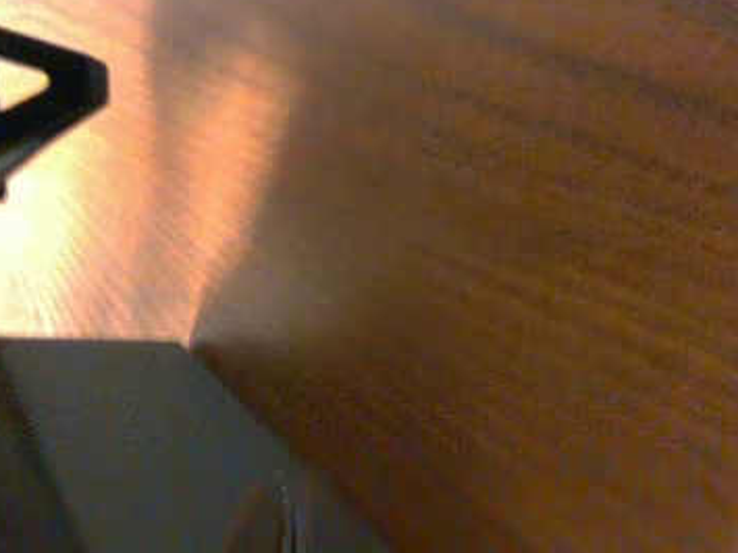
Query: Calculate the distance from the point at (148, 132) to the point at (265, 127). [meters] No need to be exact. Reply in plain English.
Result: Approximately 0.10 m.
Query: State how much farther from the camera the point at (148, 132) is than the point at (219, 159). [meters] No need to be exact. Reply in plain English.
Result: 0.05 m more distance.
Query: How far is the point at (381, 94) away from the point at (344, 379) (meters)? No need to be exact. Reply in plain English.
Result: ~0.09 m
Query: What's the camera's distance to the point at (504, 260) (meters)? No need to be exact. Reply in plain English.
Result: Close to 0.17 m.
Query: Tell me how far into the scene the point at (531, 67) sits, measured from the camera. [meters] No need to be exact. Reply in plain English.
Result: Its depth is about 0.17 m.
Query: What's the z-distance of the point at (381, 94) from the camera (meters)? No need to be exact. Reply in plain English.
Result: About 0.20 m.
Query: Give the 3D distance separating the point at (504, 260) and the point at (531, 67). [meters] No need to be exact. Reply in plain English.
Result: I get 0.05 m.
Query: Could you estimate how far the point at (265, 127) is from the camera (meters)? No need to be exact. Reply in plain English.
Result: 0.25 m, roughly.
